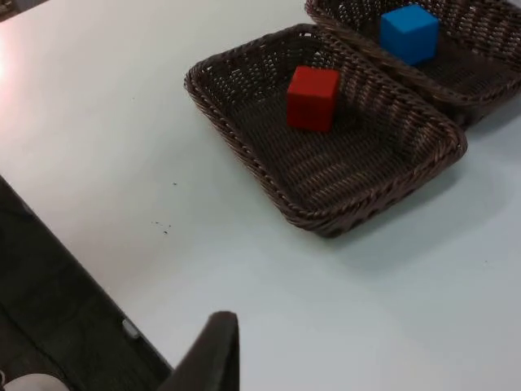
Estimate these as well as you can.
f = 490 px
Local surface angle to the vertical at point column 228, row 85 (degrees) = 22
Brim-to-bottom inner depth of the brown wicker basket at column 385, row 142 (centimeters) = 5.2
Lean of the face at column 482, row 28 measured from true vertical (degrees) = 18
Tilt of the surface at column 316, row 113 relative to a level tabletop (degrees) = 88
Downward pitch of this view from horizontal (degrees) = 48
